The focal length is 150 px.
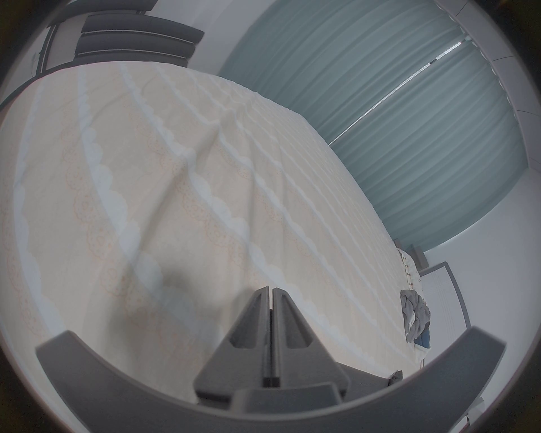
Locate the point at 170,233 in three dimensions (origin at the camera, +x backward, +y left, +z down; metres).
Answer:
(-0.090, 0.070, 0.012)

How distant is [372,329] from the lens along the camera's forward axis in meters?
0.20

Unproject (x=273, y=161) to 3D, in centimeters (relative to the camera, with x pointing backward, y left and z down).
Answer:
(-24.1, -0.7, -9.3)

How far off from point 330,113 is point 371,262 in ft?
4.51

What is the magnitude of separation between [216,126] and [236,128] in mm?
45

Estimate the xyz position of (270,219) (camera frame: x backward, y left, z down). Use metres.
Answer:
(-0.165, -0.001, 0.003)

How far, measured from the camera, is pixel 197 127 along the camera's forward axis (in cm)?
15.9

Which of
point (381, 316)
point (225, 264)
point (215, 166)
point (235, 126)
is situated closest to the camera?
point (225, 264)

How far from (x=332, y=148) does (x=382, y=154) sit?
48.0 centimetres

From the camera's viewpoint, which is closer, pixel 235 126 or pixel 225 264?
pixel 225 264

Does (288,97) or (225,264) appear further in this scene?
(288,97)

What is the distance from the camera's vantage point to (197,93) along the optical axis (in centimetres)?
20.2

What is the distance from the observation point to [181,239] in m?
0.09

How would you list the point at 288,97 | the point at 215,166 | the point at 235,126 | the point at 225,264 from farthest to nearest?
the point at 288,97 → the point at 235,126 → the point at 215,166 → the point at 225,264

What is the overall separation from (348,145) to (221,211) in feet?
4.89

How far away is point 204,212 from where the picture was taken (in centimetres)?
11.6

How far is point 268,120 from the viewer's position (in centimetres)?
36.2

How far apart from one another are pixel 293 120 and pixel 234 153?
2.029 feet

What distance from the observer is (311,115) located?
121.9 cm

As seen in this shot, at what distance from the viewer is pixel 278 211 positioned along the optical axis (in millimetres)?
182

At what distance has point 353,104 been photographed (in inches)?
39.41

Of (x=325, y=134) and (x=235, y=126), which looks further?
(x=325, y=134)

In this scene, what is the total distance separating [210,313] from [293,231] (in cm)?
12.9
